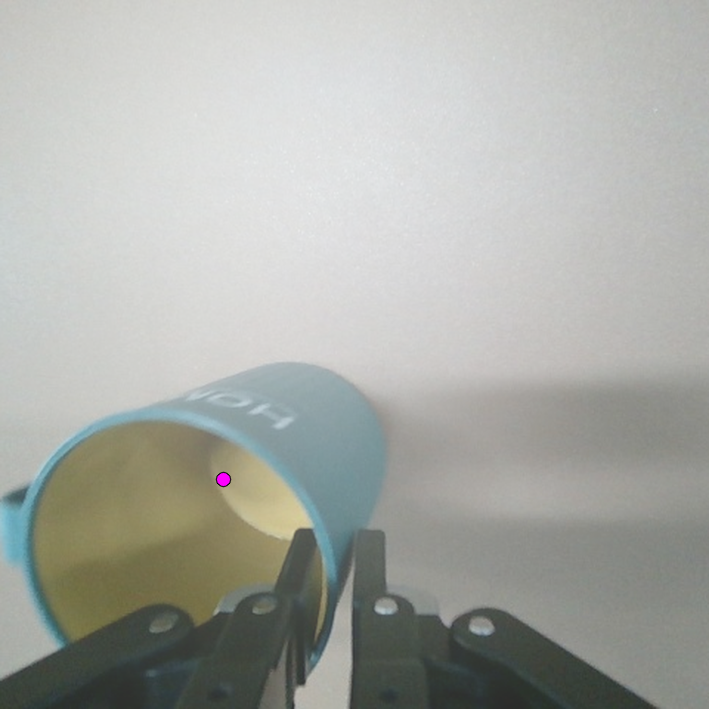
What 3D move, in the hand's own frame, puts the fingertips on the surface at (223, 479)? The hand-frame displacement from the fingertips to the surface at (223, 479) is 5.3 centimeters to the left, 0.2 centimeters up and 7.1 centimeters forward.
